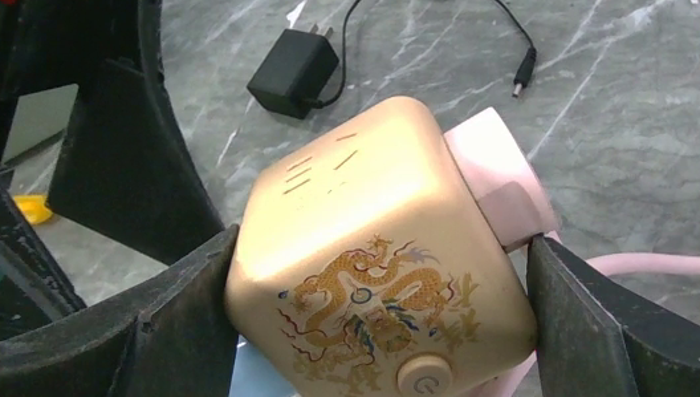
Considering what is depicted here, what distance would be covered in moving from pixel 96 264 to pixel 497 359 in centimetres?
31.2

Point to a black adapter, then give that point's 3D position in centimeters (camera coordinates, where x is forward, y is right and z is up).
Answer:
(293, 72), at (35.1, -3.3, 7.6)

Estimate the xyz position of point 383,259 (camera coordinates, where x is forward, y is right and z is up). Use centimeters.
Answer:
(11.5, 0.7, -1.2)

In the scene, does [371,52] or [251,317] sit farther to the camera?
[371,52]

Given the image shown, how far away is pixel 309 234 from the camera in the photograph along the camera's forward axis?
11.8 cm

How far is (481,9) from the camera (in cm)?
35.4

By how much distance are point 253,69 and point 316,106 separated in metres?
0.075

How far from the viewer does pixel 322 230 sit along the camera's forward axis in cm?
11.7

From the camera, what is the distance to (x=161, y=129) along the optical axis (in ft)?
0.731

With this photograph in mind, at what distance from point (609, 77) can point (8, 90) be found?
271 millimetres

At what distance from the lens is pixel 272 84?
1.159 ft

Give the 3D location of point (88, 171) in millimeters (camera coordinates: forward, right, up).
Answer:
(230, -98, 10)

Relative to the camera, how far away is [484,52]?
33.8 centimetres

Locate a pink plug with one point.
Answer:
[503,179]

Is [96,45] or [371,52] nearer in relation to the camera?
[96,45]

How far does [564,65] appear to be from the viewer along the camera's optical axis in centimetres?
31.2

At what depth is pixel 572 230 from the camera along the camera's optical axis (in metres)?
0.269

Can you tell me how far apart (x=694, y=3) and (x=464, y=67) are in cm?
13.4

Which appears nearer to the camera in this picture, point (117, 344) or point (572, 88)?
point (117, 344)
